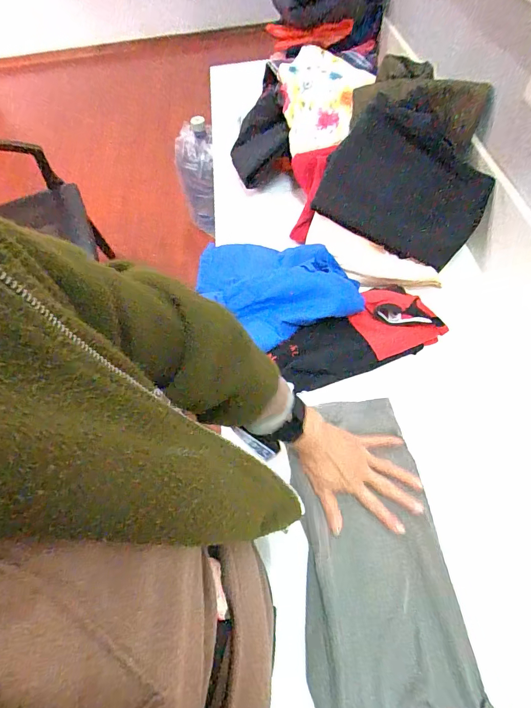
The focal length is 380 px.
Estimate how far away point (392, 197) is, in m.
0.63
